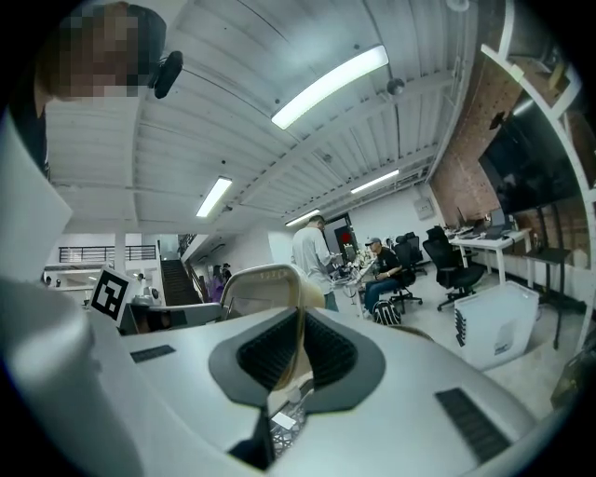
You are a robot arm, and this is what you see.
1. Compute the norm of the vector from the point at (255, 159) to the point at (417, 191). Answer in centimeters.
Somewhere around 454.5 centimeters.
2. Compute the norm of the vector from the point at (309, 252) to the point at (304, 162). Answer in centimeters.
Somewhere around 178.3 centimeters.
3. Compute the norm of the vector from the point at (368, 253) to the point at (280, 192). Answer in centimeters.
Somewhere around 277.0 centimeters.
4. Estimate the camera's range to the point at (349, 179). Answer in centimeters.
Looks like 332.4 centimeters.
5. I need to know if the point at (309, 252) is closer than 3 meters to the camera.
Yes
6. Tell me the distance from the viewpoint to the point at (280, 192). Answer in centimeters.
Somewhere near 319.1 centimeters.
